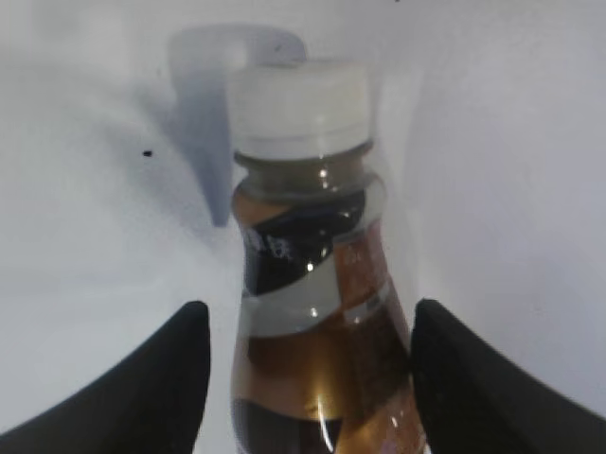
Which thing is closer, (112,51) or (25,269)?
(112,51)

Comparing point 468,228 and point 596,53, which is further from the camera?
point 468,228

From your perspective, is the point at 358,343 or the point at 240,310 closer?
the point at 358,343

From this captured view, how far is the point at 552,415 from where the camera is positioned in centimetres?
7.0

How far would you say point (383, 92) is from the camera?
131 millimetres

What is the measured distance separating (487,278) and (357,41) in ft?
0.303

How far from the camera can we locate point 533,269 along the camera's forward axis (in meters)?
0.162

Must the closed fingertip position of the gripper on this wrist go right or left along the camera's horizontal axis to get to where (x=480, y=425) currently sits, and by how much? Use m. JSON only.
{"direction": "right", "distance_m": 0.028}

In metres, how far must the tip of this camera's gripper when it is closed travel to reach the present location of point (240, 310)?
0.045

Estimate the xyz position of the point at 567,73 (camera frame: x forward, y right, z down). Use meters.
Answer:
(0.133, 0.075, -0.039)

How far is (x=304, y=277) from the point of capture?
10.3 cm

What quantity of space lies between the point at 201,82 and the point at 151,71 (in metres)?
0.013

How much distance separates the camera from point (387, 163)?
0.461ft

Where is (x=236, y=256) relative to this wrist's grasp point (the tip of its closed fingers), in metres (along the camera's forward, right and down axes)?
(0.030, -0.024, -0.017)

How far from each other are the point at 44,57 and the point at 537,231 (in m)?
0.155

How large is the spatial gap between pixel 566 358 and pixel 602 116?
0.096 m

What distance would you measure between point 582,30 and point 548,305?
94 mm

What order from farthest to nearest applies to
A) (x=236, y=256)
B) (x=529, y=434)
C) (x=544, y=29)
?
(x=236, y=256), (x=544, y=29), (x=529, y=434)

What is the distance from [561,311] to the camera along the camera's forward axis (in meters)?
0.171

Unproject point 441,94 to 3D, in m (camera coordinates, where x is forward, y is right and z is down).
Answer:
(0.133, 0.039, -0.033)

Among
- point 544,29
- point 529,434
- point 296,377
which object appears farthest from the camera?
point 544,29

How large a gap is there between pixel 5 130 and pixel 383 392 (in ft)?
0.394

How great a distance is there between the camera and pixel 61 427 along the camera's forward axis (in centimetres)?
6.7

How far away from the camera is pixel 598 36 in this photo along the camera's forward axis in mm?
129

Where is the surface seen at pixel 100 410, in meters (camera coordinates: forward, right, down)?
(0.072, -0.031, 0.030)

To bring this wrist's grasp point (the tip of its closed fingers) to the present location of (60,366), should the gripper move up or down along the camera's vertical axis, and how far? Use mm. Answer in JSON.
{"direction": "down", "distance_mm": 23}

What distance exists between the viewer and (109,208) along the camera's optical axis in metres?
0.140
